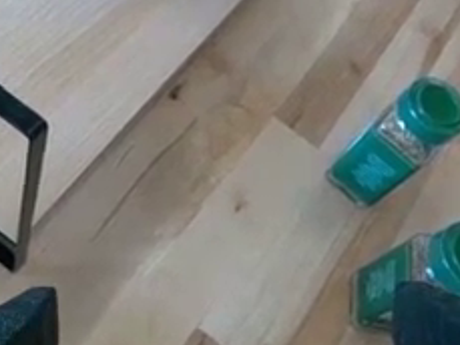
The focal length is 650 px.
<question>Would you mind estimating how wide the dark-lidded jar seen at <420, 123> is? Use millimeters. Tell me briefly.</question>
<answer>I'd estimate 42 mm.</answer>
